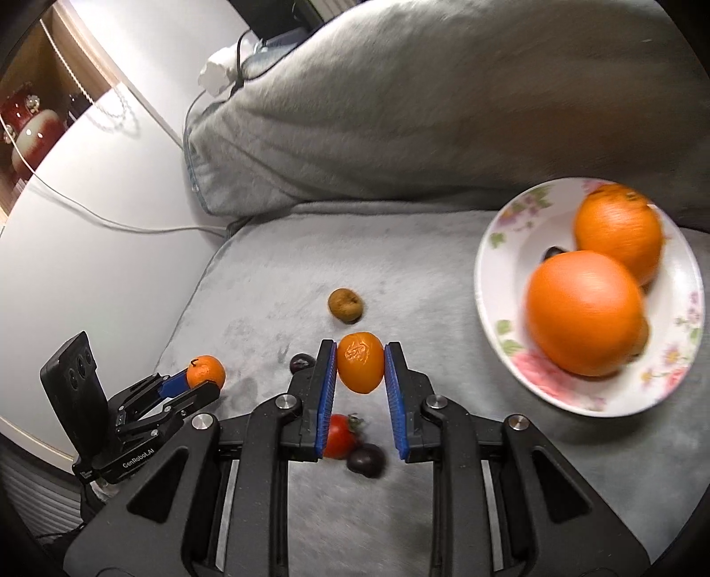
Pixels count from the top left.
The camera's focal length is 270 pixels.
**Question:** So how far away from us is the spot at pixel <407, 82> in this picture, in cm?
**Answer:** 14.8 centimeters.

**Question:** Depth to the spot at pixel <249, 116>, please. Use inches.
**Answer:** 9.7 inches.

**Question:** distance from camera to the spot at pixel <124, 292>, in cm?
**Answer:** 32.0 centimeters.

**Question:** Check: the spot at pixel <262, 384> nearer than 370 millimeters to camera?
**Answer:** Yes.

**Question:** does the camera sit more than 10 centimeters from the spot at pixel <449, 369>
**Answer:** Yes.

